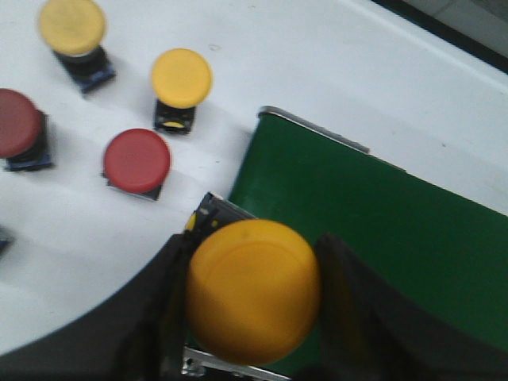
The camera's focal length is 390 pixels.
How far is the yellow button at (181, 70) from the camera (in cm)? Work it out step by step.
Physical span ≈ 3.8 cm
Edge pixels: (181, 48), (181, 108)
Span in the image = 108 − 48 = 60 px
Distance from the camera = focal length × physical span / span in the image = 390 × 3.8 / 60 = 24.7 cm
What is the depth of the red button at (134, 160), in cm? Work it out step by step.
Physical span ≈ 3.7 cm
Edge pixels: (104, 160), (170, 160)
Span in the image = 170 − 104 = 66 px
Distance from the camera = focal length × physical span / span in the image = 390 × 3.7 / 66 = 21.9 cm
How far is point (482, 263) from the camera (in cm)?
28.2
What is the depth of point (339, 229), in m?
0.26
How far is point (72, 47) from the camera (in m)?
0.23
